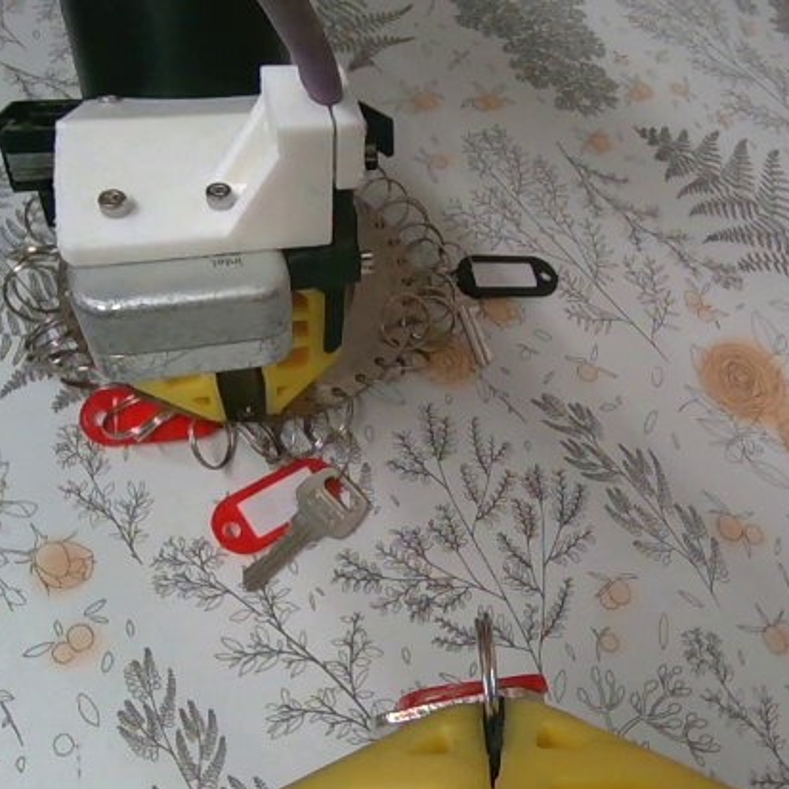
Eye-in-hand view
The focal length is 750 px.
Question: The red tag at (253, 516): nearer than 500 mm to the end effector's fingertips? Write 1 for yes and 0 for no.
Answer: 1

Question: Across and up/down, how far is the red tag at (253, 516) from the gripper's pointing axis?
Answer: left by 82 mm; down by 60 mm

